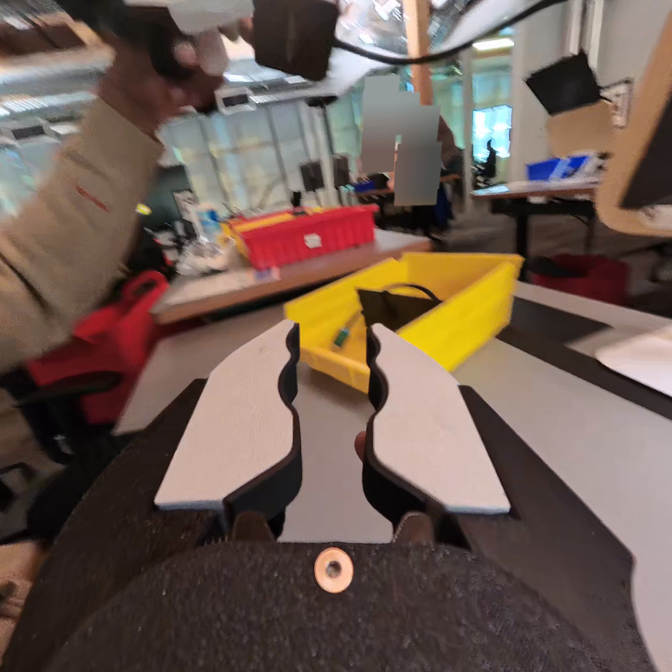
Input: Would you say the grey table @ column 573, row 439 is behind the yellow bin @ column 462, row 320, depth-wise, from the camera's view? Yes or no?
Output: no
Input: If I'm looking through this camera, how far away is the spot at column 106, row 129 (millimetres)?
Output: Somewhere near 323 millimetres.
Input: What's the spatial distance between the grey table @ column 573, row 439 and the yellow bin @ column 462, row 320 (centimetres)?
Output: Somewhere around 16.8 centimetres.
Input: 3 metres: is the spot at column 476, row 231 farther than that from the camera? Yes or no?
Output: yes
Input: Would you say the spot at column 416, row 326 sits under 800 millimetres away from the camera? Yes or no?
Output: yes
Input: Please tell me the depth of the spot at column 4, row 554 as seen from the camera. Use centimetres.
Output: 29.1 centimetres or so.
